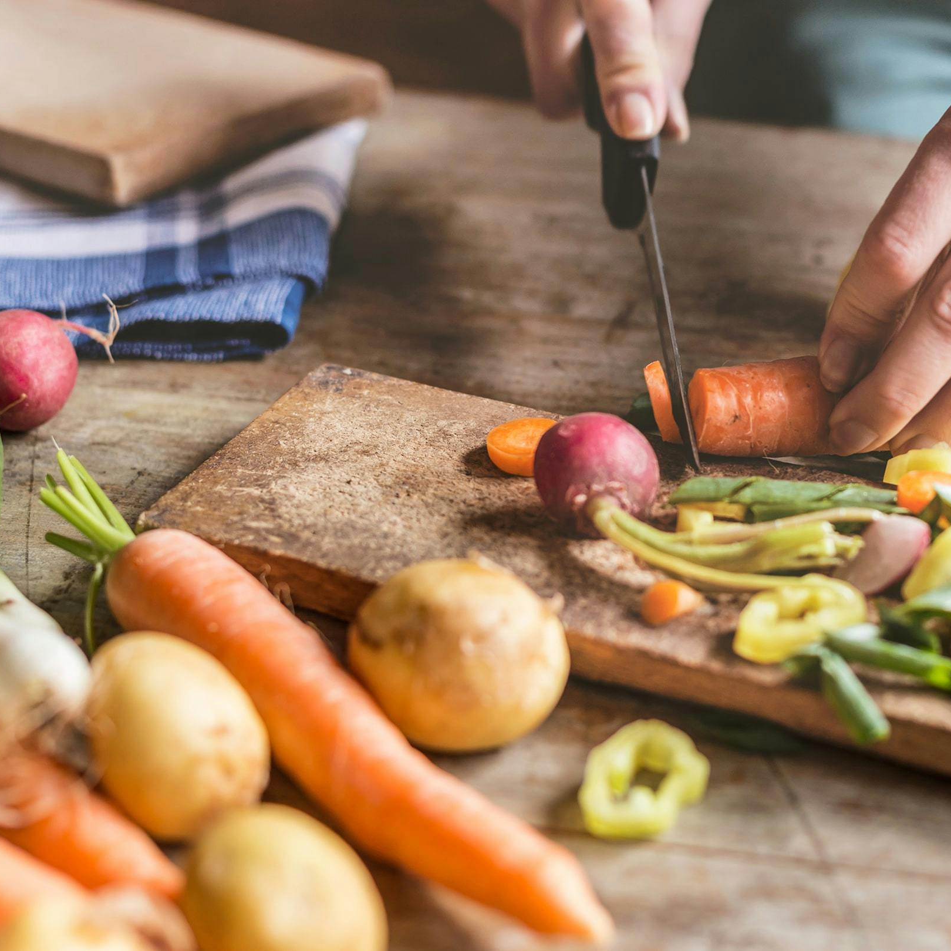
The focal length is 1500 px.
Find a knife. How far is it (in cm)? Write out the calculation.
Position in the image: (638, 215)
Edge pixels: (584, 39), (699, 466)
Apparent size = √((699 − 584)² + (466 − 39)²) = 442 px
Actual size ≈ 14.2 cm
Distance from the camera = focal length × actual size ÷ apparent size = 1500 × 14.2 ÷ 442 = 48.2 cm
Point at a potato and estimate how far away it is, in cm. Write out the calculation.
Position in the image: (459, 654)
Edge pixels: (353, 621), (562, 685)
Apparent size = √((562 − 353)² + (685 − 621)²) = 219 px
Actual size ≈ 5.5 cm
Distance from the camera = focal length × actual size ÷ apparent size = 1500 × 5.5 ÷ 219 = 37.7 cm
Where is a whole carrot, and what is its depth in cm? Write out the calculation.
Position in the image: (326, 721)
Edge pixels: (47, 488), (600, 940)
Apparent size = √((600 − 47)² + (940 − 488)²) = 714 px
Actual size ≈ 17.5 cm
Distance from the camera = focal length × actual size ÷ apparent size = 1500 × 17.5 ÷ 714 = 36.8 cm
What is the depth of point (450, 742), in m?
0.38
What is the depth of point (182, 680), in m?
0.35
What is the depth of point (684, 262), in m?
0.65
